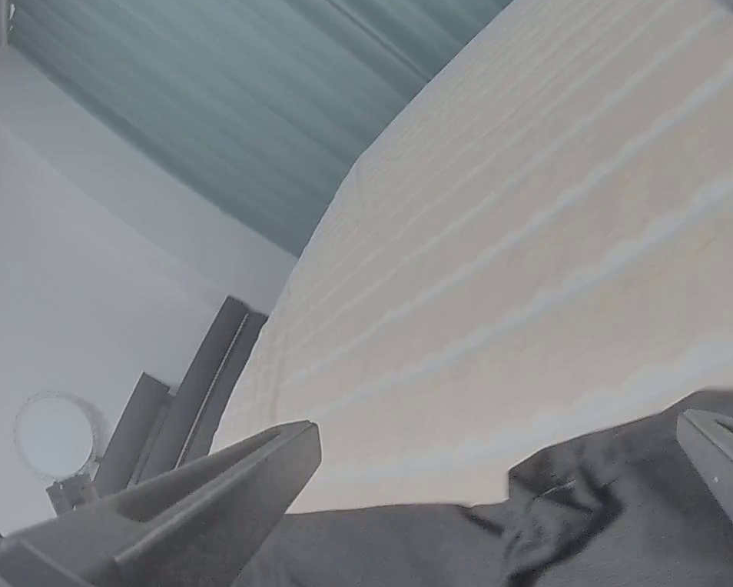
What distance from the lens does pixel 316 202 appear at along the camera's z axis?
2.317 metres

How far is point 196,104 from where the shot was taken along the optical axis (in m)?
1.970

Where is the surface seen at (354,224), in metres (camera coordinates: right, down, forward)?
(-0.029, -0.149, 0.885)

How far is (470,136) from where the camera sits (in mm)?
508

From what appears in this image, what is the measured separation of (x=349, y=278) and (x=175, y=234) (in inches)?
83.14

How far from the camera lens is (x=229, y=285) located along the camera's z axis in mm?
2526

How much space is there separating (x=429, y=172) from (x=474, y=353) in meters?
0.398

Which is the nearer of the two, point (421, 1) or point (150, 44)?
point (421, 1)

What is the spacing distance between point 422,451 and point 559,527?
5.48 inches

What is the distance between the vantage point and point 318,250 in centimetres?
113.9

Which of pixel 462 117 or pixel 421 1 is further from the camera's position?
pixel 421 1

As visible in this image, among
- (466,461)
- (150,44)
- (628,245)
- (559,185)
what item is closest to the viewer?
(628,245)

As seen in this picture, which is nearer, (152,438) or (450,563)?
(450,563)

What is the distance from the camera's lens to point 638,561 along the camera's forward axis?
0.105 m

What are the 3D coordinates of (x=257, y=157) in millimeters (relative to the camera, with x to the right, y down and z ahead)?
(-621, -716, 2153)

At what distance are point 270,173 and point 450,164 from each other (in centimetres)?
189.3

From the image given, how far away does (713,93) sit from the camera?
156 millimetres

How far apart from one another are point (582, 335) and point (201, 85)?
2200 millimetres

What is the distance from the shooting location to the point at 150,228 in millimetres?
2347

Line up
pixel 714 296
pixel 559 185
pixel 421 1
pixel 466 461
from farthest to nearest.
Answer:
pixel 421 1
pixel 559 185
pixel 466 461
pixel 714 296

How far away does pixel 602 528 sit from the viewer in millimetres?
123

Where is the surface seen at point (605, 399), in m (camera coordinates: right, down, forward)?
(0.104, 0.052, 0.157)

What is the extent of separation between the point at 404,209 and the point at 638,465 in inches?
20.43
